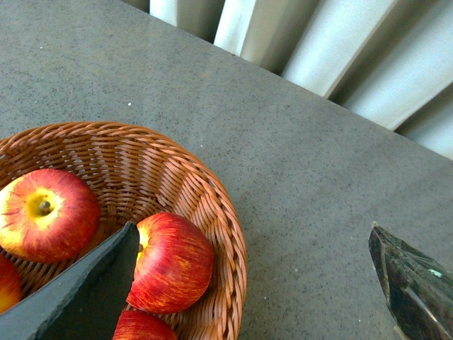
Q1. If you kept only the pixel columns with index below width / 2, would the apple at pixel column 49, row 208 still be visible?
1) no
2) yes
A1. 2)

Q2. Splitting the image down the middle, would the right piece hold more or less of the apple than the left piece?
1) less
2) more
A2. 1)

